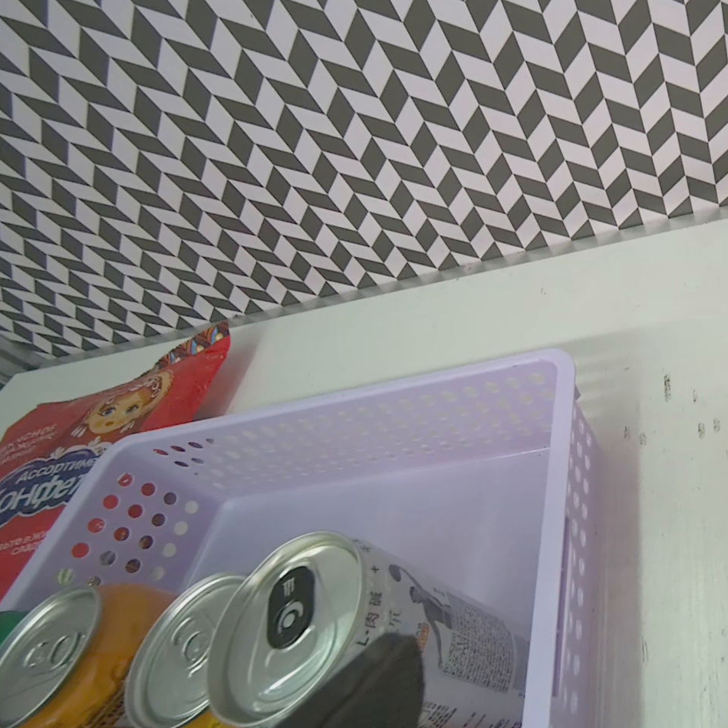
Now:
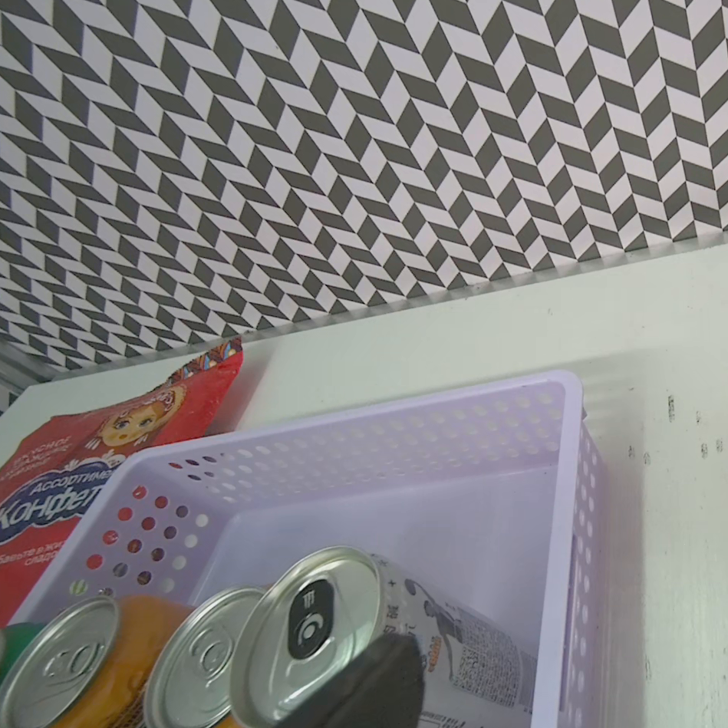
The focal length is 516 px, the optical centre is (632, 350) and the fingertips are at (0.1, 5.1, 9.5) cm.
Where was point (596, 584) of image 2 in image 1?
[591, 566]
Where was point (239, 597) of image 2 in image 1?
[222, 585]
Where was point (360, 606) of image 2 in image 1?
[342, 593]
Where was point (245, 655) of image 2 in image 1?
[224, 644]
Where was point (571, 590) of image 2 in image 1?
[565, 573]
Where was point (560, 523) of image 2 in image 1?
[552, 505]
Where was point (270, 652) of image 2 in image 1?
[249, 641]
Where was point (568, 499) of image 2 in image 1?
[561, 481]
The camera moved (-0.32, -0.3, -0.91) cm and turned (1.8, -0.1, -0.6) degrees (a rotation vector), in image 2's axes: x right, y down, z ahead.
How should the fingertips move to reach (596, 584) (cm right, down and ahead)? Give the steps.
Match in image 1: (591, 566)
Lens distortion: small
Without the rotation = (591, 566) rotated by (-1.8, 0.1, 0.6) degrees = (589, 585)
Parallax in x = 589 - 596 = -7 px, too small to triangulate
Depth by eye ≈ 29.8 cm
Right of the camera ≈ -2.1 cm
Down from the camera ≈ 12.6 cm
From the fingertips = (right, down, depth) - fingertips = (-2.1, 12.6, 29.8) - (0.1, 5.1, 9.5) = (-2.2, 7.5, 20.3) cm
Would closing now pinch that exact spot? no
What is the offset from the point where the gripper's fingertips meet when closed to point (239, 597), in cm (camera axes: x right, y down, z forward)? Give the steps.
Match in image 1: (222, 585)
Lens distortion: small
Without the rotation = (222, 585) rotated by (-1.8, 0.1, 0.6) degrees = (215, 600)
Parallax in x = 215 - 239 = -24 px
Pixels from centre = 215 - 632 = -417 px
Depth = (focal length × move right - pixels from centre × move ahead) / parallax = (516 × (-0.32) - (-417) × (-0.91)) / (-24) = (-165.12 - 379.47) / (-24) = -544.59 / (-24) = 22.7 cm
Right of the camera ≈ -17.5 cm
Down from the camera ≈ 10.2 cm
From the fingertips = (right, down, depth) - fingertips = (-17.5, 10.2, 22.7) - (0.1, 5.1, 9.5) = (-17.6, 5.1, 13.2) cm
Would closing now pinch that exact spot? no
